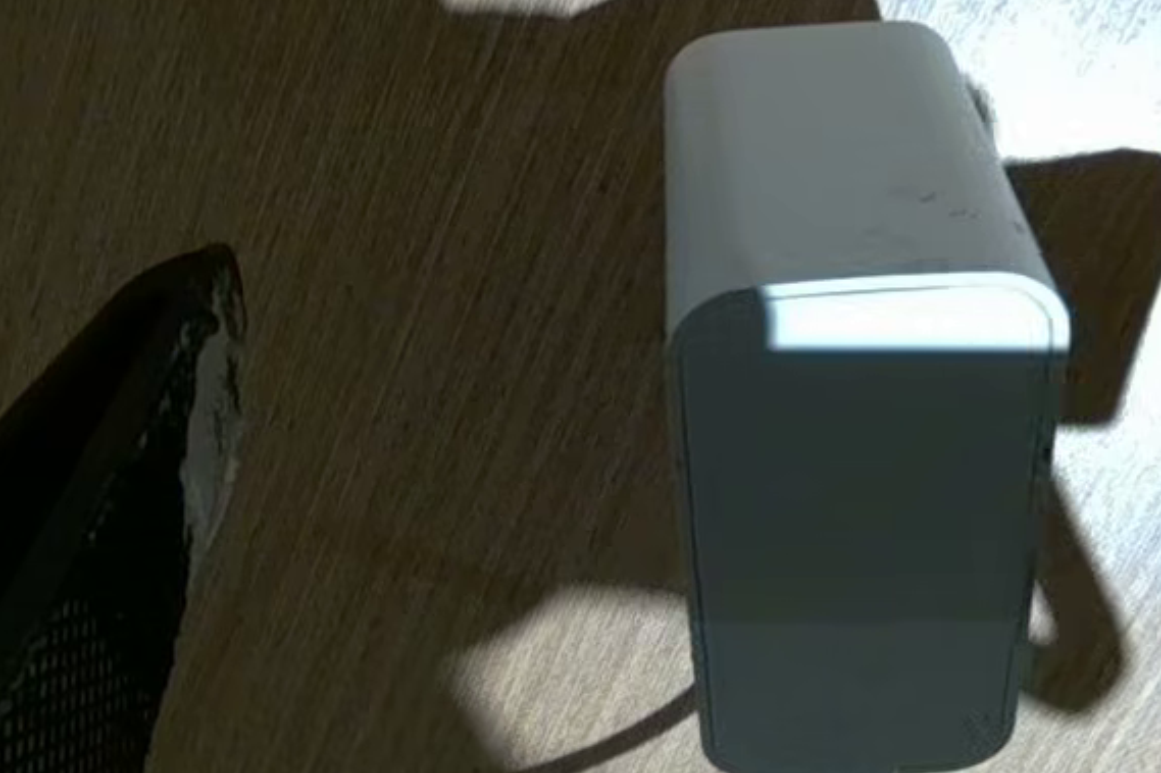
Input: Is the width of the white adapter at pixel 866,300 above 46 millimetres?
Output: nope
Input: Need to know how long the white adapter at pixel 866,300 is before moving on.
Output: 65 millimetres
